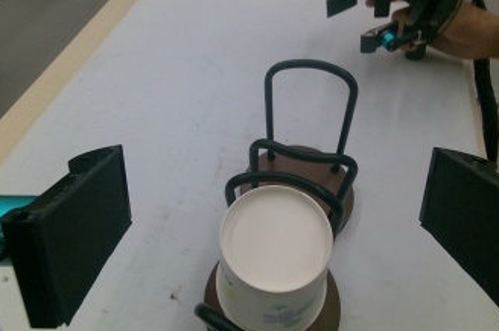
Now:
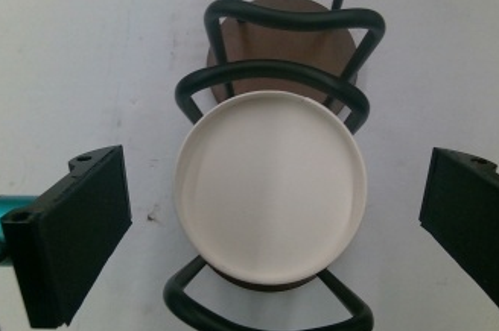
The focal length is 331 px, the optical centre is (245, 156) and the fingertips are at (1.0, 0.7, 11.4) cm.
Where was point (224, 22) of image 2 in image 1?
[260, 155]
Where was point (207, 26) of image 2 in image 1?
[250, 152]
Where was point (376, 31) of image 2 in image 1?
[352, 169]
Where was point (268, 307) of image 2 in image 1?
out of view
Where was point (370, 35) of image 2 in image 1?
[349, 171]
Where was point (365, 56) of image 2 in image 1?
[349, 185]
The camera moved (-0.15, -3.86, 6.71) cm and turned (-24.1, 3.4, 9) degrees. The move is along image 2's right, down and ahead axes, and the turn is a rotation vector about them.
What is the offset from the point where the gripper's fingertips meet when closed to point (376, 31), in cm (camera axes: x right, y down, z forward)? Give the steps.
In image 1: (352, 169)
Lens distortion: small
Without the rotation = (352, 169) rotated by (24.1, -3.4, -9) degrees = (328, 8)
Shift in x = 328 - 376 = -48 px
Pixels from centre = 328 - 245 = 83 px
Depth = (focal length * move right - pixels from centre * move ahead) / shift = (331 * (-0.15) - 83 * 6.71) / (-48) = (-49.65 - 556.93) / (-48) = -606.58 / (-48) = 12.6 cm
Right of the camera = (x - centre x) * depth / focal length = (376 - 245) * 12.6 / 331 = 5.0 cm
Down from the camera = (y - centre y) * depth / focal length = (31 - 156) * 12.6 / 331 = -4.8 cm
From the fingertips = (right, down, depth) - fingertips = (5.0, -4.8, 12.6) - (1.0, 0.7, 11.4) = (4.0, -5.5, 1.2) cm
Would closing now pinch that exact spot? no
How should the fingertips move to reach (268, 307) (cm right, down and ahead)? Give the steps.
In image 1: out of view, so can't triangulate
Estimated depth ≈ 21.7 cm
Right of the camera = (x - centre x) * depth / focal length = (268 - 245) * 21.7 / 331 = 1.5 cm
Down from the camera = (y - centre y) * depth / focal length = (307 - 156) * 21.7 / 331 = 9.9 cm
From the fingertips = (right, down, depth) - fingertips = (1.5, 9.9, 21.7) - (1.0, 0.7, 11.4) = (0.5, 9.2, 10.3) cm
Would closing now pinch that exact spot? no
